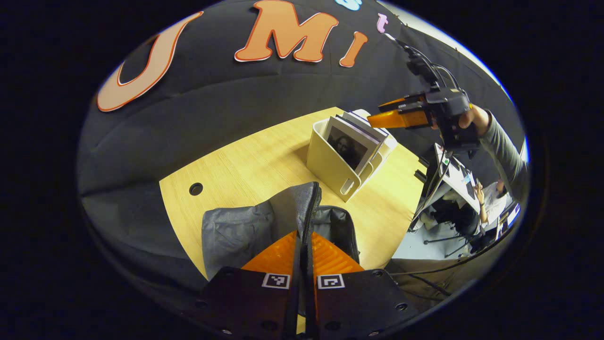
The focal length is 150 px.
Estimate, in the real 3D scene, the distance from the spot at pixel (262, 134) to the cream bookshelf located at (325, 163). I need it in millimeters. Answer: 363 millimeters
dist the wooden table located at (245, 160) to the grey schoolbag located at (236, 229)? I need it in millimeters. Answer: 299 millimeters
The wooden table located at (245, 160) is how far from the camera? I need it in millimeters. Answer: 548 millimeters
